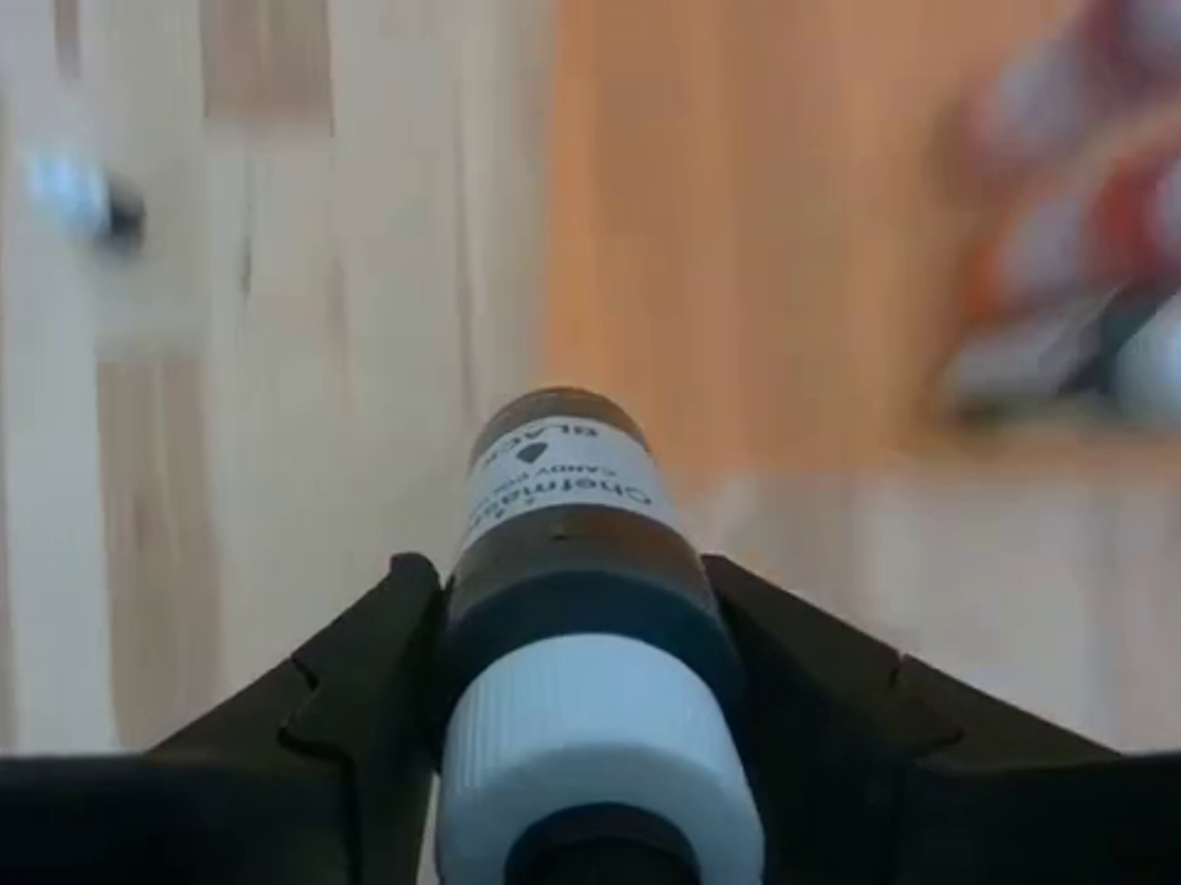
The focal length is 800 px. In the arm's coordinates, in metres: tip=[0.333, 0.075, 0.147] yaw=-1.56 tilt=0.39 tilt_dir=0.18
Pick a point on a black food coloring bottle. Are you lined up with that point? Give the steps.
Black food coloring bottle: pixel (567, 554)
Where the gripper would land: (567, 583)
Error right in the picture ≈ -0.001 m
Error up in the picture ≈ 0.007 m
Picture right, in the arm's axes = (cos(yaw), sin(yaw)) = (cos(-1.56), sin(-1.56)) = (0.011, -1.000)
Picture up, in the arm's axes = (-sin(yaw), cos(yaw)) = (1.000, 0.011)
Move = error right × picture right + error up × picture up = -0.001 × (0.011, -1.000) + 0.007 × (1.000, 0.011) = (0.007, 0.001) m
Goal = tip + move = (0.333, 0.075) + (0.007, 0.001) = (0.340, 0.076) m
Distance to move = √(0.007² + 0.001²) = 0.007 m
Lined up (within 0.02 m)? 0.007 < 0.02, so yes
